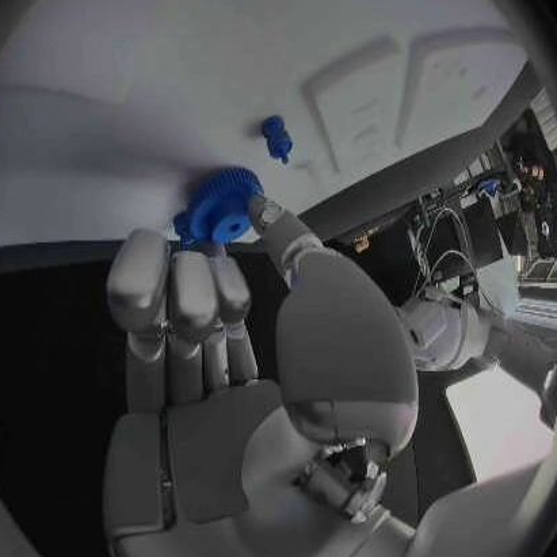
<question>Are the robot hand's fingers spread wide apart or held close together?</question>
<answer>The fingers are held close together, with the thumb reaching across towards them.</answer>
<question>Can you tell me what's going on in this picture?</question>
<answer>A grey robotic hand reaches its fingers to a blue toothed part at the edge of a pale surface, with cables and other equipment off to the right.</answer>
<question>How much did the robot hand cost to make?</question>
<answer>I can't tell its cost from the photo.</answer>
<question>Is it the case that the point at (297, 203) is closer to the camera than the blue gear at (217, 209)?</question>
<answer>no</answer>
